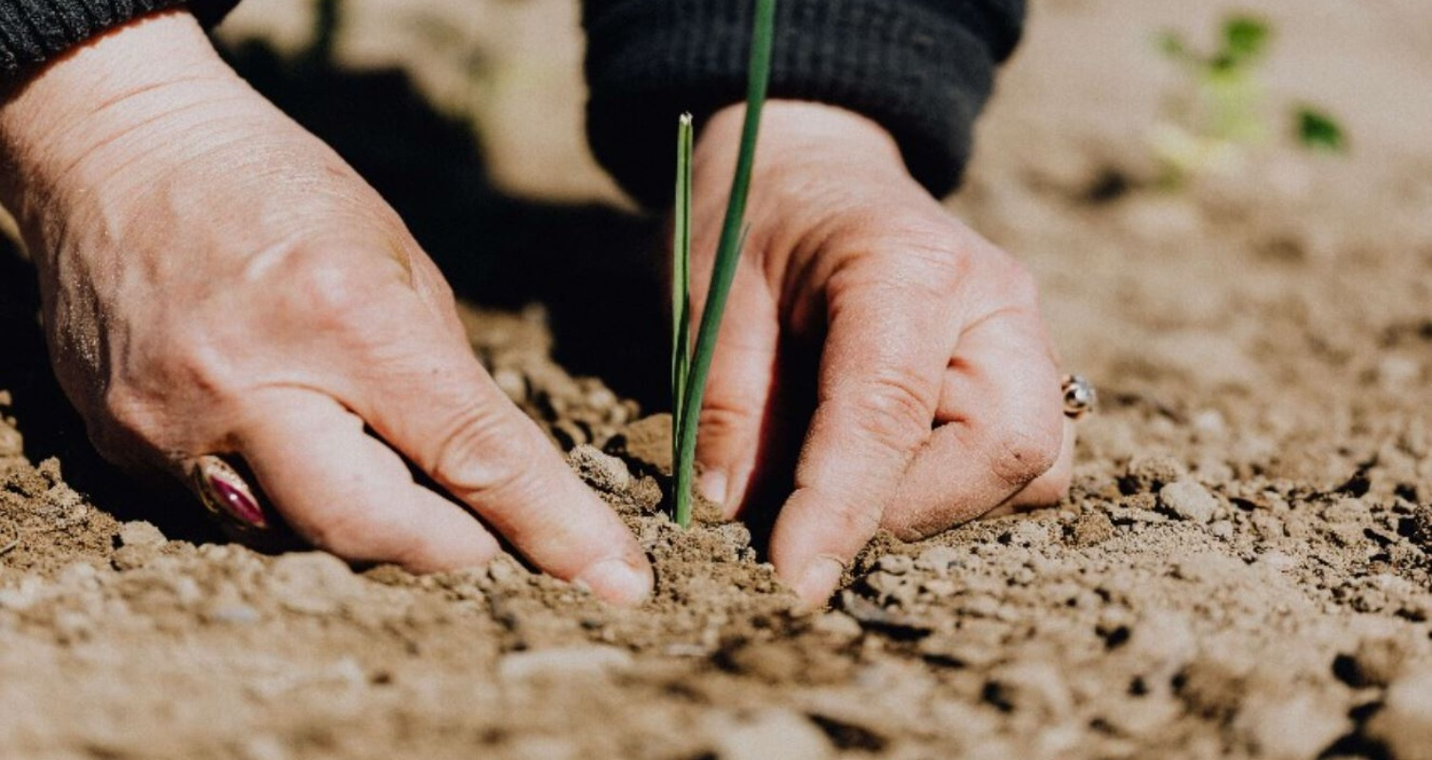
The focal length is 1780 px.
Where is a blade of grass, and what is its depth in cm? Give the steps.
Pixel: (681, 282)
Edge pixels: (675, 460), (687, 113)
Size in the image = √((687 − 675)² + (460 − 113)²) = 347 px
Physical size ≈ 6.9 cm
Distance = focal length × physical size ÷ size in the image = 1780 × 6.9 ÷ 347 = 35.4 cm
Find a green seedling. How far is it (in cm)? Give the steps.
Pixel: (1228, 104)
Edge pixels: (1164, 113), (1330, 116)
Size in the image = √((1330 − 1164)² + (116 − 113)²) = 166 px
Physical size ≈ 6.3 cm
Distance = focal length × physical size ÷ size in the image = 1780 × 6.3 ÷ 166 = 67.6 cm
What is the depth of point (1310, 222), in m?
0.676
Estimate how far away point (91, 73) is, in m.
0.382
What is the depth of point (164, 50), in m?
0.387
